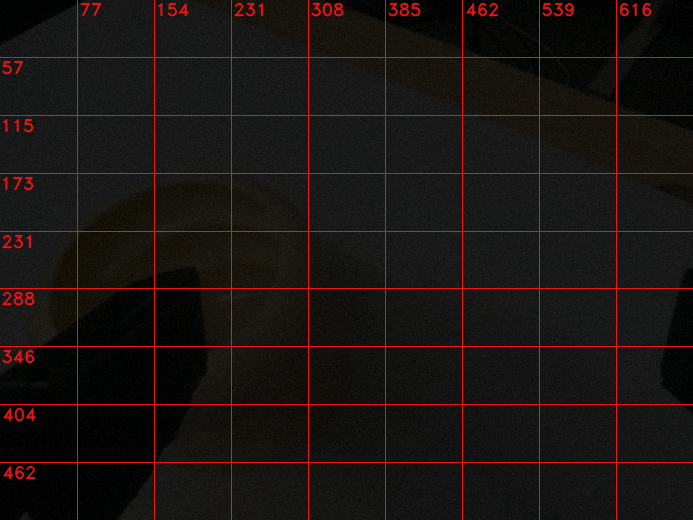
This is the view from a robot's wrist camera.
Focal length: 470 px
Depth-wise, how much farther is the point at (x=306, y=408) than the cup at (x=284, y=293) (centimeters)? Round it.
4
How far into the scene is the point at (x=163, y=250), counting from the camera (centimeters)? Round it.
21
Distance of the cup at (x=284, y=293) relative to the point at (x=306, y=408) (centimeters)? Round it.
7
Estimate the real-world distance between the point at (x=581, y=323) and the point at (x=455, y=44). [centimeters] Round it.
144
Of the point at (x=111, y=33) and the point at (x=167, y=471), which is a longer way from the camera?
point at (x=111, y=33)
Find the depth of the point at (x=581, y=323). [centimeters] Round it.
24
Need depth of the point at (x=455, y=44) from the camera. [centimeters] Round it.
147
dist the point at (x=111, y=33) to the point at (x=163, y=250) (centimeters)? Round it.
33
